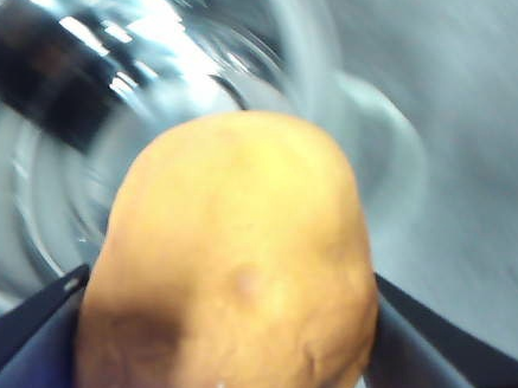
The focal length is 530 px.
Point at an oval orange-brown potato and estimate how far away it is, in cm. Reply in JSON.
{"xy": [231, 299], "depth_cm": 8.4}
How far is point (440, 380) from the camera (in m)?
0.091
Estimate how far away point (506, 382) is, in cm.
8.0
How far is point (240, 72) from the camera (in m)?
0.355
